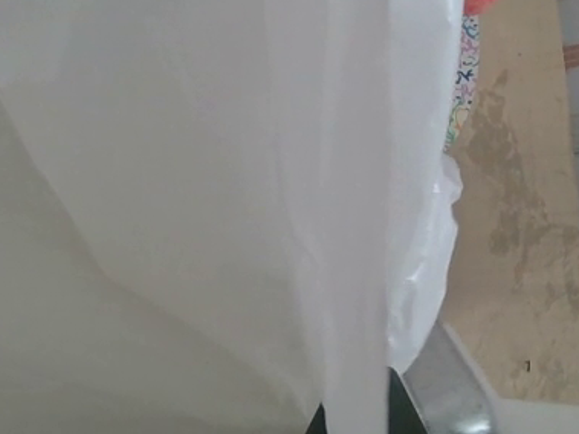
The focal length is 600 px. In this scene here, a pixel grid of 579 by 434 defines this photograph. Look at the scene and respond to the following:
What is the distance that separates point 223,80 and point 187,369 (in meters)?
0.12

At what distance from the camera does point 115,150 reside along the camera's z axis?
0.801 feet

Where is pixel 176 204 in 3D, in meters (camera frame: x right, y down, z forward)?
(-0.045, -0.006, 0.249)

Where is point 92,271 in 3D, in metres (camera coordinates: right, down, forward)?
(-0.076, 0.021, 0.244)

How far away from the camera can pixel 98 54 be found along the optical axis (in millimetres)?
237

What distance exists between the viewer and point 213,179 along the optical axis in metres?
0.24

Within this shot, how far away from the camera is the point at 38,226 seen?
0.23 meters

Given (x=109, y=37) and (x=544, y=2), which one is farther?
(x=544, y=2)

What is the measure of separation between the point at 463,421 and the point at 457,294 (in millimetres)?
354

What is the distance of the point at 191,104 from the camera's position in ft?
0.78

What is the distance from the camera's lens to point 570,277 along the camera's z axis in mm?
614

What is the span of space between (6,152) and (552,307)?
52.1 centimetres

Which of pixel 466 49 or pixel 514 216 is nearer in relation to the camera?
pixel 466 49

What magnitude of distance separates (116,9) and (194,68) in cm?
3.7

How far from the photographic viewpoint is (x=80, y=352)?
9.37 inches

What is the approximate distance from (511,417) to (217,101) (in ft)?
0.53

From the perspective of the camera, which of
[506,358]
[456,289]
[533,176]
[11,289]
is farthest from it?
[533,176]

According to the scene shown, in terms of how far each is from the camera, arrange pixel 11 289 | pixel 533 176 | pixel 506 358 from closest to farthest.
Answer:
pixel 11 289
pixel 506 358
pixel 533 176

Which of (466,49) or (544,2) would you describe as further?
(544,2)

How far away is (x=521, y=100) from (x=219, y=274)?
416mm

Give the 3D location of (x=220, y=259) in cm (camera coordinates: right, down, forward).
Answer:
(-2.8, 1.7, 25.3)

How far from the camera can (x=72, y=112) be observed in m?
0.24

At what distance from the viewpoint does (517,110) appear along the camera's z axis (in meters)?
0.55
